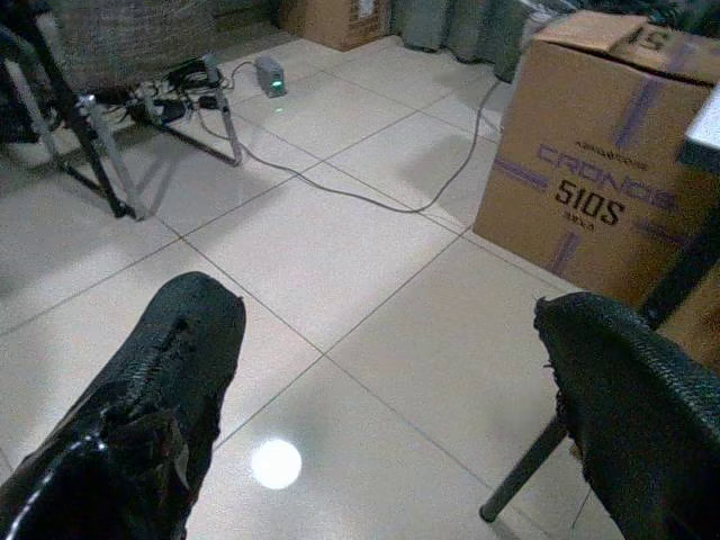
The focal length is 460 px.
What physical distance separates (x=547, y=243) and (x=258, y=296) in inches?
28.89

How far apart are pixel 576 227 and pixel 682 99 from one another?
335 millimetres

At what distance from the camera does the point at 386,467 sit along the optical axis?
842mm

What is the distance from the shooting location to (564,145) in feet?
3.26

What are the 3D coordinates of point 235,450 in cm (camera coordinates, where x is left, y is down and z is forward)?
(23.2, 34.2, 84.8)

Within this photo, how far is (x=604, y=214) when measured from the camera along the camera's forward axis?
3.359 ft

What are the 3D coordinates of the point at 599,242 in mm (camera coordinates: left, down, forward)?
(-561, -57, 1069)

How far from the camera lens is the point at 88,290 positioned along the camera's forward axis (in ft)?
3.62

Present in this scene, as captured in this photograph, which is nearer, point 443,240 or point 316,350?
point 316,350

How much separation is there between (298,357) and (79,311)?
0.53 meters

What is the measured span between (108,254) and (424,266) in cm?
82.7

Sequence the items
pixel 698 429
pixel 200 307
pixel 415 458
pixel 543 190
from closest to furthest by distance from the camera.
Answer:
pixel 698 429 → pixel 200 307 → pixel 415 458 → pixel 543 190

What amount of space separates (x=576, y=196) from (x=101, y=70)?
1.11 m

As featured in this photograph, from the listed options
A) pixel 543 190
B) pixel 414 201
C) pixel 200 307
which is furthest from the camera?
pixel 414 201

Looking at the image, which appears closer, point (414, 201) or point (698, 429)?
point (698, 429)

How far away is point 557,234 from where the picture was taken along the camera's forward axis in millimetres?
1122

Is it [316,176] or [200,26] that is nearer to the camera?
[200,26]

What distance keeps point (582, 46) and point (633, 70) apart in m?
0.11

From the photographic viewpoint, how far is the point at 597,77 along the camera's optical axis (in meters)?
0.89

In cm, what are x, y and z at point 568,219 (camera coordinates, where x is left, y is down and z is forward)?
(-49.7, -11.2, 108.4)

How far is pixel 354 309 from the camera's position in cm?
107.8

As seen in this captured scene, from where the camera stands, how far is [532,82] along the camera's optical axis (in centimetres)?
96.1

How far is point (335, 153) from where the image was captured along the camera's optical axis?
153.2cm
